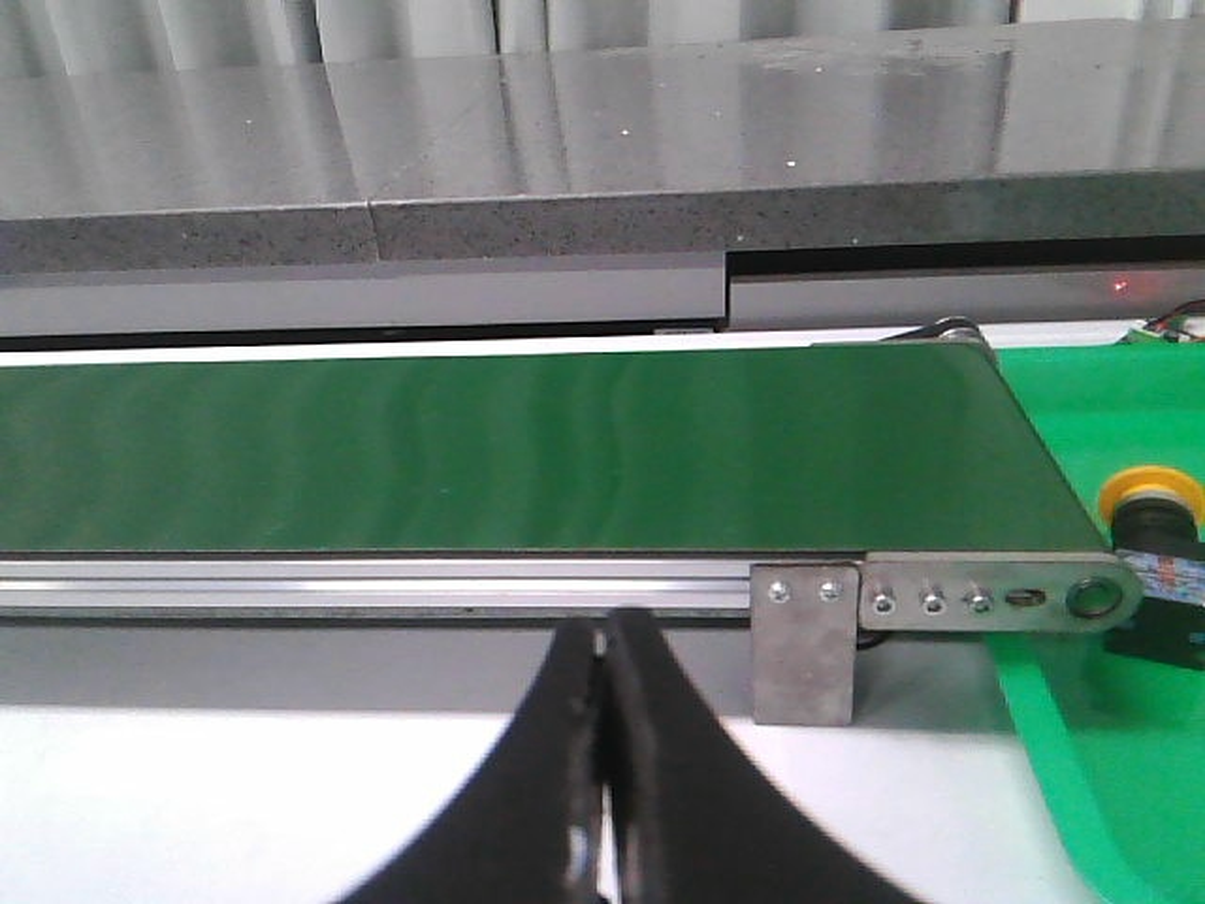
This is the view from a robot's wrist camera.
<question>In this image, is the metal bracket near (801, 603) narrower than 2 cm?</question>
<answer>No</answer>
<question>How much distance lies between the green tray near (1111, 726) and the metal bracket near (801, 603), point to point (cm)? Number only.</question>
<answer>11.6</answer>
<question>Quick one: depth of the green tray near (1111, 726) (cm)? Number only.</question>
<answer>31.3</answer>
<question>Work out how far the metal bracket near (801, 603) is from the camera's viewpoint. I need it in cm. Number only.</question>
<answer>29.9</answer>
